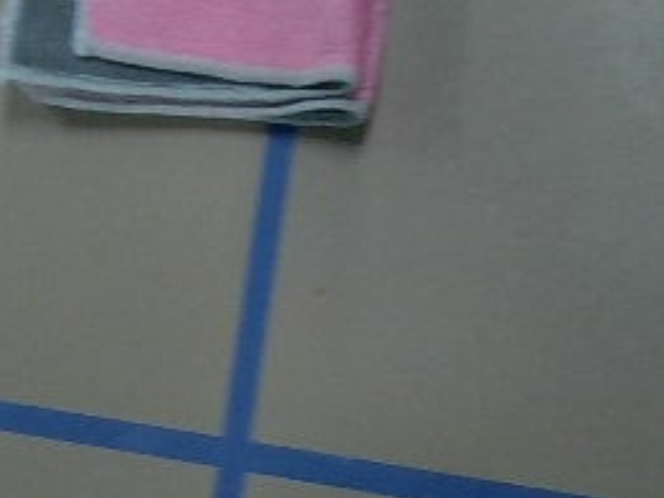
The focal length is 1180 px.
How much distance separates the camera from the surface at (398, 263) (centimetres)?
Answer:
The camera is 39.8 centimetres from the surface at (398, 263).
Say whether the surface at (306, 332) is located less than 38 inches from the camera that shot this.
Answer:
Yes.
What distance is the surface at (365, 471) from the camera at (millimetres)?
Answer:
383 millimetres, roughly.
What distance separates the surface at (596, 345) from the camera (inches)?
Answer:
Roughly 15.0 inches.
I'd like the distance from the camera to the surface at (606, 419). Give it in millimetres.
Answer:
Roughly 376 millimetres from the viewpoint.
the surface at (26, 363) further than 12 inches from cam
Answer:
Yes.
